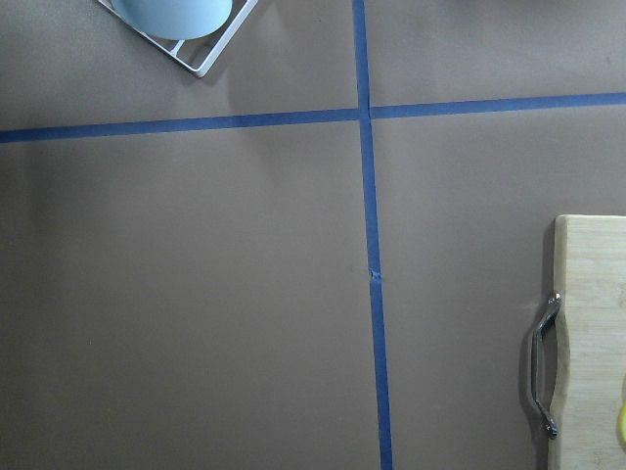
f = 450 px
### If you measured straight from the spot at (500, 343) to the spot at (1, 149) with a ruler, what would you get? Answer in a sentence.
They're about 44.1 cm apart.

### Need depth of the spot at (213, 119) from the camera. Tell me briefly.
Roughly 37.4 cm.

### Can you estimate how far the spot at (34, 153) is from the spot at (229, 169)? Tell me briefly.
approx 16.1 cm

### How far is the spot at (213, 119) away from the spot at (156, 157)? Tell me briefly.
Just about 5.6 cm.

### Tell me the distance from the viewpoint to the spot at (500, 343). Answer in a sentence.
I'd say 37.5 cm.

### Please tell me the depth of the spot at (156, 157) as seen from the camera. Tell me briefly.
Approximately 37.4 cm.

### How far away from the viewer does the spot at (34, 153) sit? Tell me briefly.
37.3 cm, roughly.

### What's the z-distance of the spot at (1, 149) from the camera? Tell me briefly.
37.3 cm from the camera.

